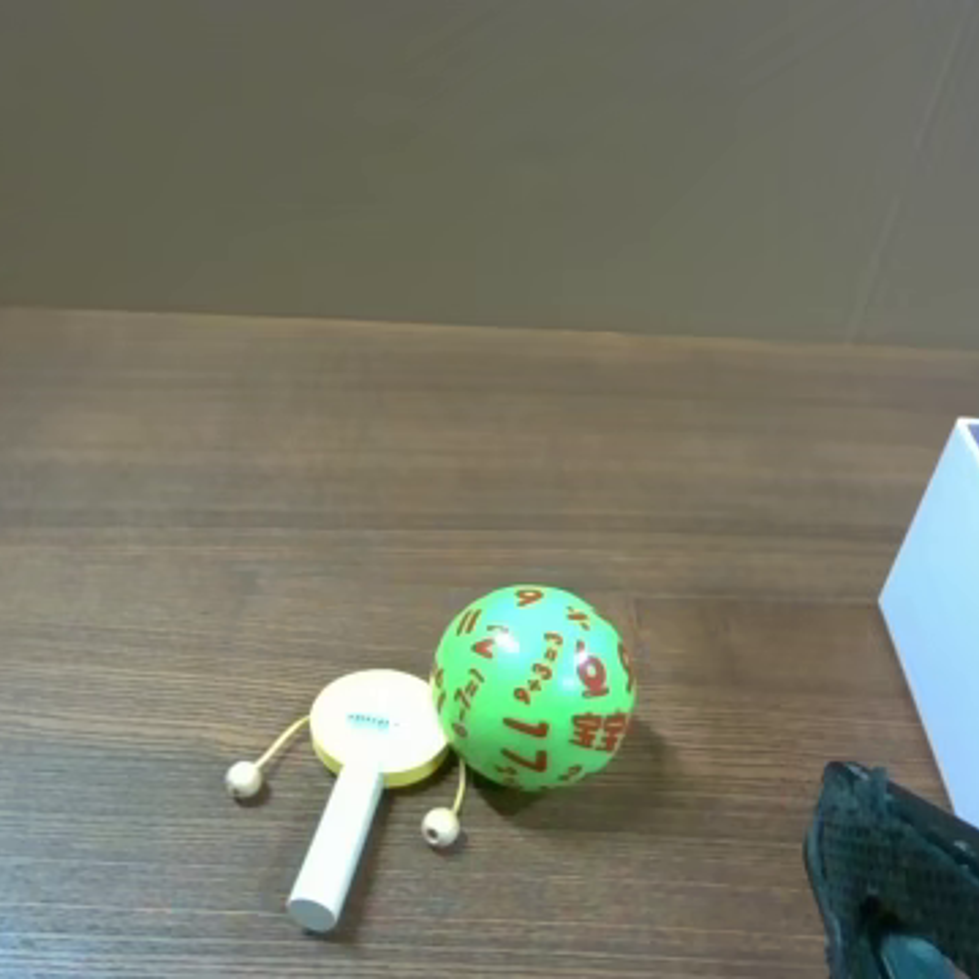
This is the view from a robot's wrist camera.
Is the small yellow rattle drum near (368, 749) left or right of the gripper, and by how much? Use centimetres. Return JSON. Positive means right.
Answer:
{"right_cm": -0.7}
What's the approach-axis offset to the small yellow rattle drum near (368, 749) from the fingertips? Use centimetres. Return JSON.
Answer:
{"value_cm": 15.9}
Operator check: the green ball near (534, 689) left or right of TCP? Return JSON.
Answer:
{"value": "right"}
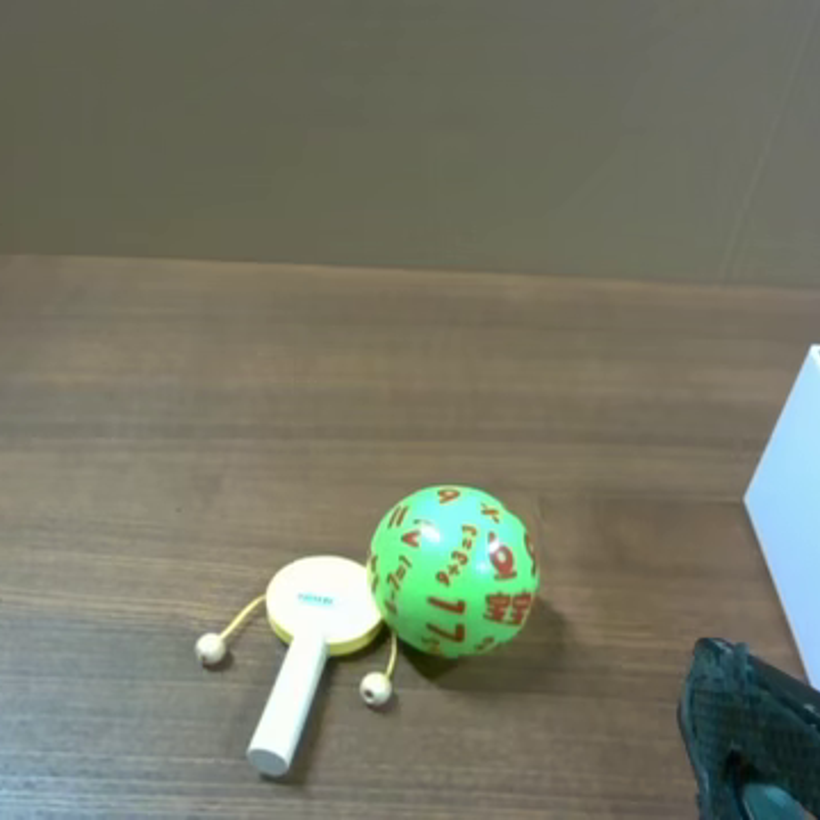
Is the ball near (452, 572) left or right of the gripper, and by how much? Use centimetres. Return JSON. Use signs: + is right.
Answer:
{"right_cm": 4.3}
What's the approach-axis offset to the ball near (452, 572) from the fingertips? Use centimetres. Return JSON.
Answer:
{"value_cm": 13.9}
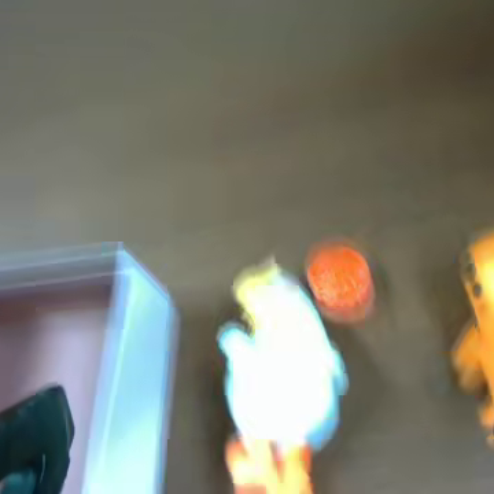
Is the duck left or right of the gripper, and by how much? Use centimetres. Return JSON. Positive means right.
Answer:
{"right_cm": -0.9}
What's the approach-axis offset to the duck from the fingertips? Use centimetres. Return JSON.
Answer:
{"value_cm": 17.2}
